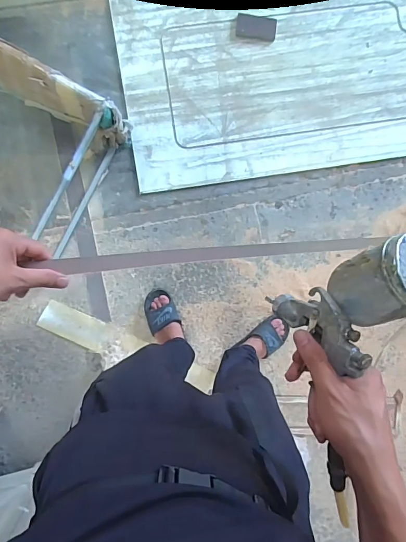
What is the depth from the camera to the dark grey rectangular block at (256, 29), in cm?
131.4
